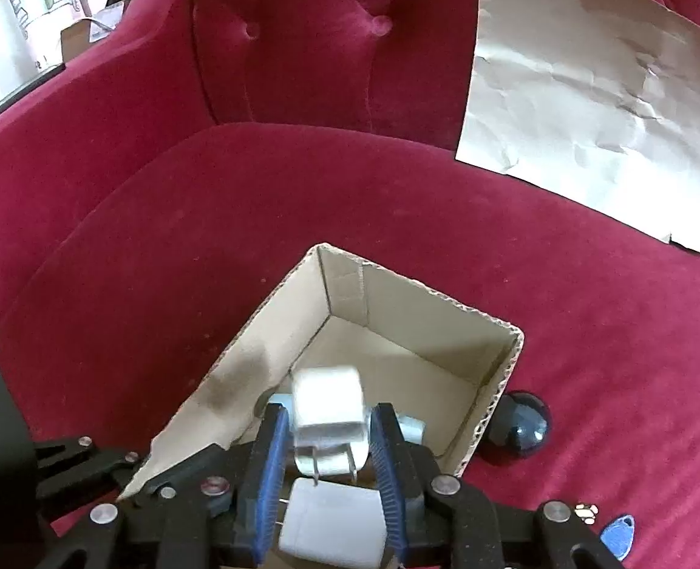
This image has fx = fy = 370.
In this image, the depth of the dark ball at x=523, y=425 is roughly 6.5 inches.
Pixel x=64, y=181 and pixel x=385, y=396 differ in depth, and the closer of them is pixel x=385, y=396.
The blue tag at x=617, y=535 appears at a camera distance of 5.5 inches.
